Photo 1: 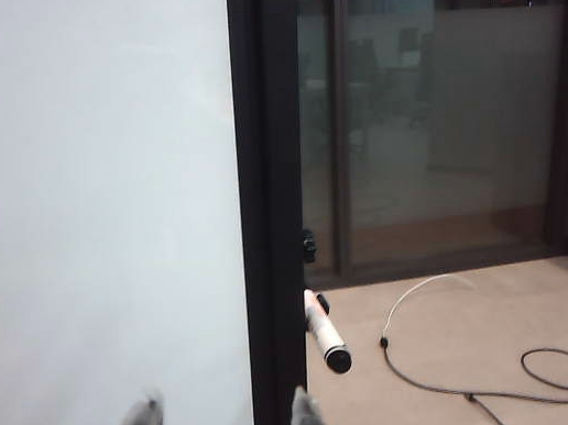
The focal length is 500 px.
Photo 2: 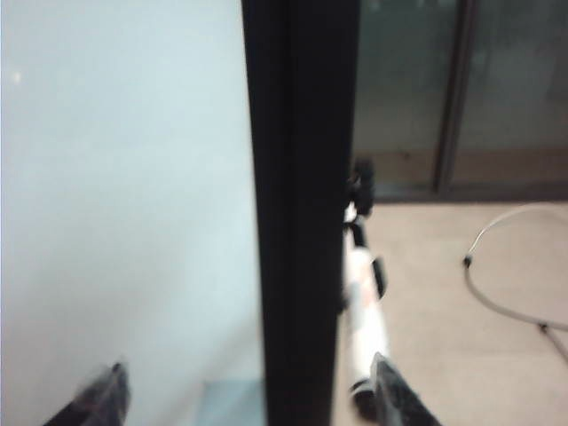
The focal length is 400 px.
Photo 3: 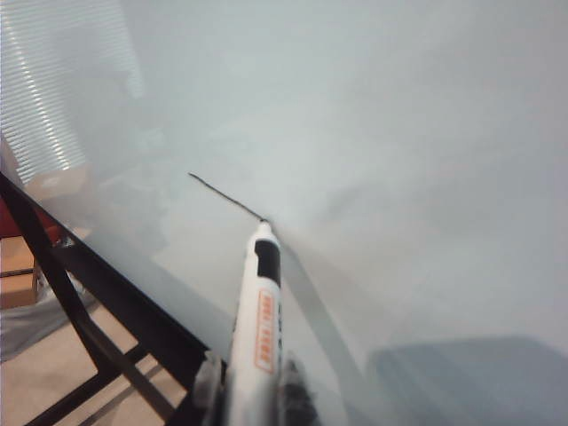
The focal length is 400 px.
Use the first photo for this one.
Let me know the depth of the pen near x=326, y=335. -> roughly 31 cm
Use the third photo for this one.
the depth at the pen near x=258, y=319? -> roughly 11 cm
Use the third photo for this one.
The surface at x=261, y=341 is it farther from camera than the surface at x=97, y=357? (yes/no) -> no
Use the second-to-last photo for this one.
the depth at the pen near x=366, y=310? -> roughly 17 cm
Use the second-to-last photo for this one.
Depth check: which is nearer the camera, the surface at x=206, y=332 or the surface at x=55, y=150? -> the surface at x=55, y=150
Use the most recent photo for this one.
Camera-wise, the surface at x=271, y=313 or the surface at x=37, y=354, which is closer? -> the surface at x=271, y=313
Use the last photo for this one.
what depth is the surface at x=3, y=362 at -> roughly 180 cm
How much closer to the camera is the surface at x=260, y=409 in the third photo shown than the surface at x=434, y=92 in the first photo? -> 198 cm
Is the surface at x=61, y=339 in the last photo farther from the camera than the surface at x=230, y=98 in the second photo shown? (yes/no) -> yes
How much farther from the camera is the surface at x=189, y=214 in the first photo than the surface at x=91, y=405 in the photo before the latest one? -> 23 cm
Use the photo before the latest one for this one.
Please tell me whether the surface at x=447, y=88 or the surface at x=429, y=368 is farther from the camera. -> the surface at x=447, y=88
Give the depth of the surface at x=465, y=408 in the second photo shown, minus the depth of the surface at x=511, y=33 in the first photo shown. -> -104 cm
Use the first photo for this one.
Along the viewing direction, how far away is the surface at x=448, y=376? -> roughly 167 cm
